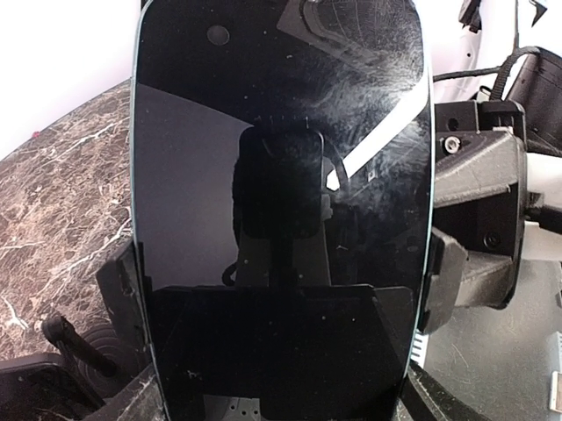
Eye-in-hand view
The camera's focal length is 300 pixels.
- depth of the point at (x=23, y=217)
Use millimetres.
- Roughly 372mm
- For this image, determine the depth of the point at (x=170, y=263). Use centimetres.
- Roughly 6.7cm
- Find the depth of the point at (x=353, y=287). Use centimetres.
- Roughly 6.6cm
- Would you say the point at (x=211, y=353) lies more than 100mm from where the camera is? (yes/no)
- No
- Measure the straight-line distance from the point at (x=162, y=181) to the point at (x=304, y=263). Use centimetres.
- Roughly 3.7cm
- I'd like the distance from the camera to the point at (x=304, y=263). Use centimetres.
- Roughly 6.6cm
